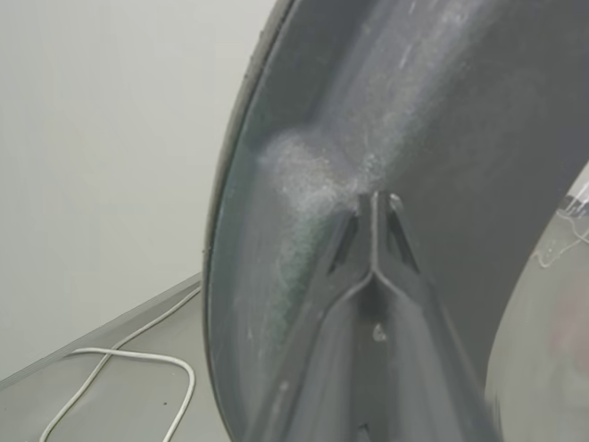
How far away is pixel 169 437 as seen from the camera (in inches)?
29.69

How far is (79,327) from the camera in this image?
87.3 centimetres

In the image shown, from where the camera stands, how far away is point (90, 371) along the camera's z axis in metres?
0.899

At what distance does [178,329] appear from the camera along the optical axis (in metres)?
0.948

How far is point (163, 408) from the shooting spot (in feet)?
2.629

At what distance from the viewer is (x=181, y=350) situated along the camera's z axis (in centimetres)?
89.8

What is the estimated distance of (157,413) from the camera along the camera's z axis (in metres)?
0.795

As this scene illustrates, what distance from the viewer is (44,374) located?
2.985 ft
